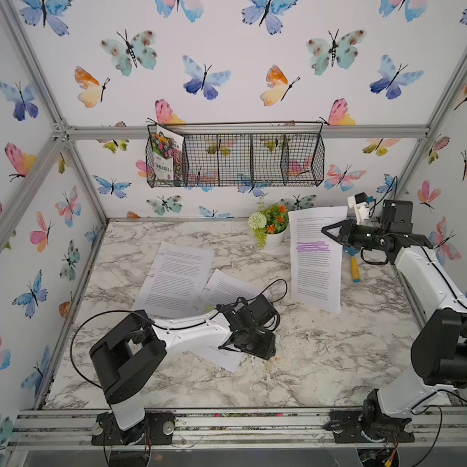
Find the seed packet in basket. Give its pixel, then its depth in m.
(165, 144), 0.901 m
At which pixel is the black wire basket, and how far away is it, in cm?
(266, 153), 98.7 cm
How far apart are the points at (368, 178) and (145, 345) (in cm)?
101.7
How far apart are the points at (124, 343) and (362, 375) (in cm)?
68.5
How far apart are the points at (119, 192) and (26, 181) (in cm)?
40.3
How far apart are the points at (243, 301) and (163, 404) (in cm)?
37.4
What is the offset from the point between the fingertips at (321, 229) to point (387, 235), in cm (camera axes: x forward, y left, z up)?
-19.5, -8.5, -2.5
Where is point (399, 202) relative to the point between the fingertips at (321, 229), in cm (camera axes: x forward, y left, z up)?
-18.1, -12.1, 5.0
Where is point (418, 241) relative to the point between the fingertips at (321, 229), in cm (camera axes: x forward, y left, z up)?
-22.6, -13.4, -4.0
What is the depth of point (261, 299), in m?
0.689
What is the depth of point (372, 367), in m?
0.854
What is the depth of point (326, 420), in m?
0.769
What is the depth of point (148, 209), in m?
1.226
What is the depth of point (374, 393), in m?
0.681
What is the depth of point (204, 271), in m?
1.070
